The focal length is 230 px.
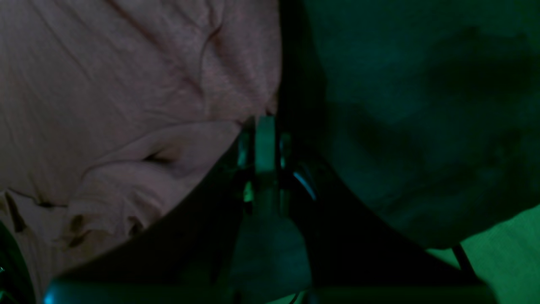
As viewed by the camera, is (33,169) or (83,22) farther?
(33,169)

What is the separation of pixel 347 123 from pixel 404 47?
51 millimetres

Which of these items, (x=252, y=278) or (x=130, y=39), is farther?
(x=252, y=278)

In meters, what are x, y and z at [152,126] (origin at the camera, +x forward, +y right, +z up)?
(0.192, -0.098, 0.022)

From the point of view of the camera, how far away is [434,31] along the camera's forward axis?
11.7 cm

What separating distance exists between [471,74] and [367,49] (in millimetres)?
54

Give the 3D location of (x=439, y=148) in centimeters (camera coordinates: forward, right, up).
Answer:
(13.8, 10.1, 0.2)

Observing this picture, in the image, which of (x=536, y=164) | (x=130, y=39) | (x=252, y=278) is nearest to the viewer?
(x=536, y=164)

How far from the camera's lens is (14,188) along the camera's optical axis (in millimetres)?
326

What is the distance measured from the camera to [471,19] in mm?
111

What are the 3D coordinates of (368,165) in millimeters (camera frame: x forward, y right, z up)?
(155, 66, -9)

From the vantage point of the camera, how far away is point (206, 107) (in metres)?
0.165

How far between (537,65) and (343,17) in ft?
0.317

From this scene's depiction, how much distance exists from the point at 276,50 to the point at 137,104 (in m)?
0.129

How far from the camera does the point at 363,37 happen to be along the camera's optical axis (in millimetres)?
128

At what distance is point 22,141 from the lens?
10.96 inches

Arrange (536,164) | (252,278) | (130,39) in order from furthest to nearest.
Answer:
(252,278) → (130,39) → (536,164)

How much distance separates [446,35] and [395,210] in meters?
0.110

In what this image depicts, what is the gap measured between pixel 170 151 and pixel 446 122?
7.70 inches

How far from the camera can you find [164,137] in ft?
0.629

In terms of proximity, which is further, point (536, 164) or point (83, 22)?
point (83, 22)

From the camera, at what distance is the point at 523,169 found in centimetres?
12.8

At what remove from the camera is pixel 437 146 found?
13.7 centimetres
